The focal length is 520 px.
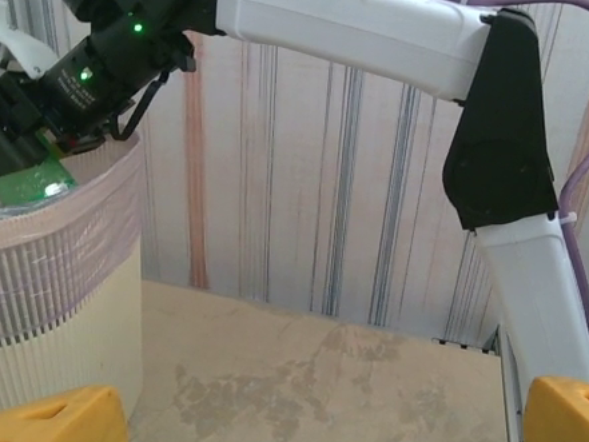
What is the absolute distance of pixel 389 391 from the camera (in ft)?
2.056

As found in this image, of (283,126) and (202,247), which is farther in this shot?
(202,247)

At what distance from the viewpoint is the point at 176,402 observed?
0.599 m

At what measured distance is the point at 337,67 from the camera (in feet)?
2.174

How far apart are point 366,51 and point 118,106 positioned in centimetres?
21.0

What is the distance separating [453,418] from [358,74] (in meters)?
0.432

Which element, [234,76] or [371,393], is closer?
[371,393]

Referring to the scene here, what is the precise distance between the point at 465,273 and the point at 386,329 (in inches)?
6.17

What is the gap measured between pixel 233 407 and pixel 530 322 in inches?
14.15

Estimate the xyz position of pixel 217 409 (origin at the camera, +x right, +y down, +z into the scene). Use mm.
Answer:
(-86, 211, 591)

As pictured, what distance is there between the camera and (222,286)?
86.5 cm

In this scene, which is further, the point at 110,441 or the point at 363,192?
the point at 363,192

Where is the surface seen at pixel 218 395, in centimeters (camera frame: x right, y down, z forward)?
(-8.8, 20.2, 60.9)

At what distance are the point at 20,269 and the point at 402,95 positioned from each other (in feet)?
1.572

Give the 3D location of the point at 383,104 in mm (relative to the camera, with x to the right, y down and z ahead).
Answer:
(116, -150, 667)

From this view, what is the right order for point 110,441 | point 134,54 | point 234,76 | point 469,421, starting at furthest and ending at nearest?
point 234,76
point 469,421
point 134,54
point 110,441

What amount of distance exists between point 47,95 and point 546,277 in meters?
0.393

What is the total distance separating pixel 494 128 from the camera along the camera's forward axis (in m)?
0.309

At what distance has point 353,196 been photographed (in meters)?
0.732

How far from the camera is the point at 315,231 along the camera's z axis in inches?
30.41

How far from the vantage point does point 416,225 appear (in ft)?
2.371

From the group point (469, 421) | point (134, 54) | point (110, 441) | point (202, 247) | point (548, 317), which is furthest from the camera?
point (202, 247)

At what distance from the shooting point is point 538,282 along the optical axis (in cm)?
34.8
